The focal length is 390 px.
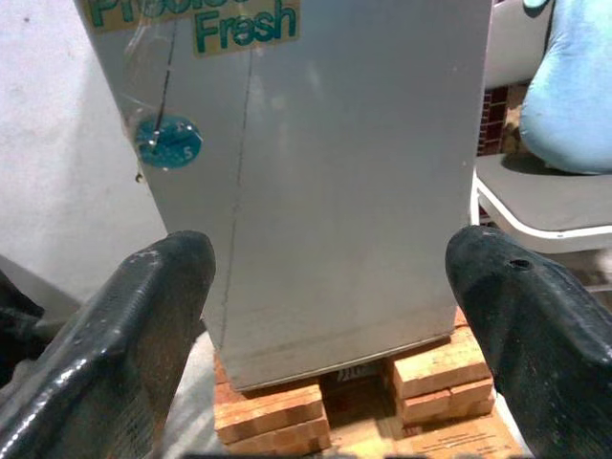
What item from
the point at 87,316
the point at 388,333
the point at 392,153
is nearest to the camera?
the point at 87,316

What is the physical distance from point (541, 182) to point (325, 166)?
24.41 inches

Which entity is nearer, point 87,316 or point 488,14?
point 87,316

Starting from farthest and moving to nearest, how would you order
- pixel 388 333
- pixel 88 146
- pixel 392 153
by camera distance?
pixel 88 146 > pixel 388 333 > pixel 392 153

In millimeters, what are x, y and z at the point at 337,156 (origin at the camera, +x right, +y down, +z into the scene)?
(36, -93, 511)

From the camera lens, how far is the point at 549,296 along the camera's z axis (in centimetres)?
6.6

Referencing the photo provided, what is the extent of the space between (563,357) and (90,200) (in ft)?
3.53

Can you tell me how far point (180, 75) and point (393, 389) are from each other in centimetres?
71.1

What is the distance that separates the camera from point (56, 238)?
99.9cm

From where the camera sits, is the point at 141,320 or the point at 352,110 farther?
the point at 352,110

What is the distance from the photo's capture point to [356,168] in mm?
527

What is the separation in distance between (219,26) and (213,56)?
0.101 feet

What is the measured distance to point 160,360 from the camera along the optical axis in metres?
0.07

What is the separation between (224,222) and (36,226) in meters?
0.72

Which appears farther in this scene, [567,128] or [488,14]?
[567,128]

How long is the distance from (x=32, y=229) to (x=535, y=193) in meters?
1.20

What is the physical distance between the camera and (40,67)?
797mm

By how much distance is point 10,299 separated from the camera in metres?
0.77

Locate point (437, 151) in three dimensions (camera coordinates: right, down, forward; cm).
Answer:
(17.9, -10.6, 54.4)

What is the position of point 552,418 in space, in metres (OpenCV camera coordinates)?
(0.040, 0.032, 0.064)

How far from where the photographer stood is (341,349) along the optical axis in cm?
72.0

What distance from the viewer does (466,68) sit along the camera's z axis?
490 millimetres

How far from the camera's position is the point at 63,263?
3.420ft
